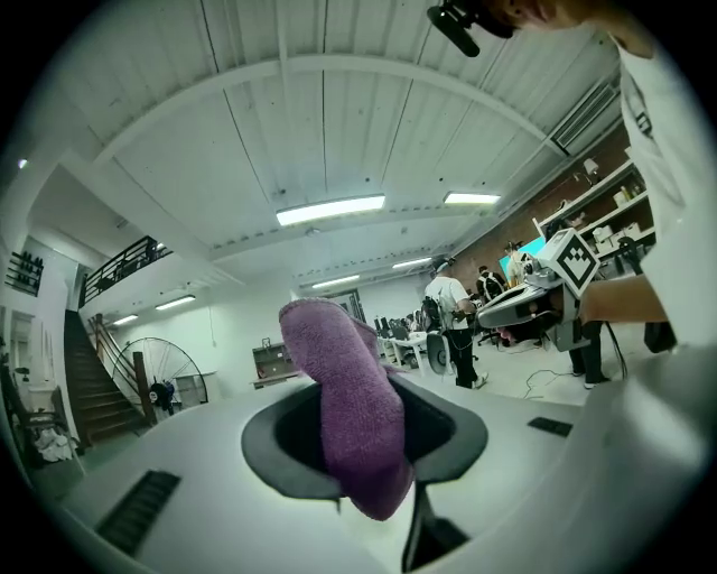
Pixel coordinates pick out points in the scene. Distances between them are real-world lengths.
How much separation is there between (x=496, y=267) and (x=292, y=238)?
468.7 cm

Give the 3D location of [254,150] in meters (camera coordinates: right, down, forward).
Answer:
(-0.983, -1.275, 1.152)

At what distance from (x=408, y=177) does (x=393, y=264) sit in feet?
9.089

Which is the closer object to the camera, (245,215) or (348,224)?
(245,215)

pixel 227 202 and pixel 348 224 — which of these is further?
pixel 348 224

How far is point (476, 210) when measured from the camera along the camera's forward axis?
3.104 meters

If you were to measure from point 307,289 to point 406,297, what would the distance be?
2961 mm

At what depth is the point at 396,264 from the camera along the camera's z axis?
4698 mm

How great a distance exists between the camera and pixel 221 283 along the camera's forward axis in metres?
3.216

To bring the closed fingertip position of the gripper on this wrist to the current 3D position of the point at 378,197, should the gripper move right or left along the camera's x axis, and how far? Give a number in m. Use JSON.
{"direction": "right", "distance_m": 0.176}

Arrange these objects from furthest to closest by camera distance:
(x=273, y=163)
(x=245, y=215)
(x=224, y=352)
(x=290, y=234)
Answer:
1. (x=224, y=352)
2. (x=290, y=234)
3. (x=245, y=215)
4. (x=273, y=163)

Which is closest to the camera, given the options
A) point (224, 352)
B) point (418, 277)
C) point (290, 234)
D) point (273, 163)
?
point (273, 163)

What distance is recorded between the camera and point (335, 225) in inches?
99.43

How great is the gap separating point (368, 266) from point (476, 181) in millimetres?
3185

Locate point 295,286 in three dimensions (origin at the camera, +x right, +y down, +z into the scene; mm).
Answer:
(-1678, -60, 4127)

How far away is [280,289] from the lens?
343.6 cm

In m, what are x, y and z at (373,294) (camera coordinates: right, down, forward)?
(0.354, 0.161, 4.958)

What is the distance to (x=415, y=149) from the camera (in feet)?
5.306

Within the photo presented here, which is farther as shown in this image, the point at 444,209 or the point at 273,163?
the point at 444,209

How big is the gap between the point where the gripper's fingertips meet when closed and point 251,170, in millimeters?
2074

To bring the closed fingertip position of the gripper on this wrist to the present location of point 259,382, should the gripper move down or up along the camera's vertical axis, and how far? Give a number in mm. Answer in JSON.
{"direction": "down", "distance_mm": 1615}

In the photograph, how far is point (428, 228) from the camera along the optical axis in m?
3.703

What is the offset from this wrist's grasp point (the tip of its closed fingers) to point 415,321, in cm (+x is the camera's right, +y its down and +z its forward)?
(139.9, 80.0, 420.3)

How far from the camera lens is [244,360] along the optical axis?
2.910 m

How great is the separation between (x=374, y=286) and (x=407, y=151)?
3.731 meters

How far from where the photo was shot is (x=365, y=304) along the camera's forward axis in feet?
15.880

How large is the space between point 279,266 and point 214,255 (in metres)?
1.435
